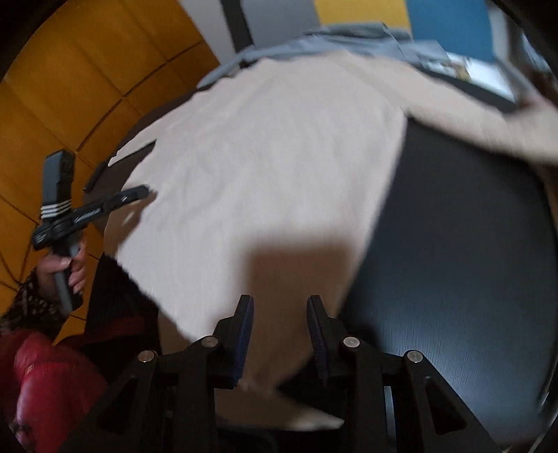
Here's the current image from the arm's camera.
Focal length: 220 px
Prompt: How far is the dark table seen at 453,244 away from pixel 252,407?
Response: ~0.190m

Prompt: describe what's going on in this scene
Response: a large pale cloth is spread over a dark table, with part of it hanging over the near edge. on the left a hand holds a black tool that reaches the edge of the cloth, and two black gripper fingers point at it from the bottom. there are some blurry blue and yellow things at the far end.

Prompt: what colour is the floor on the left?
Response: orangey brown

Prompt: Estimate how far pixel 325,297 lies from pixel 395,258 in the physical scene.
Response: Estimated: 0.056m.

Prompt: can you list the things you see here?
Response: there's a big piece of pale fabric, a dark tabletop, a hand holding a black gripper-like tool, two black gripper fingers, a tiled floor and something red in the corner.

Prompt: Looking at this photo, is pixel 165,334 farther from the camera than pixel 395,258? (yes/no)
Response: Yes.

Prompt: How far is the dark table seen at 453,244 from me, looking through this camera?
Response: 0.119m from the camera.

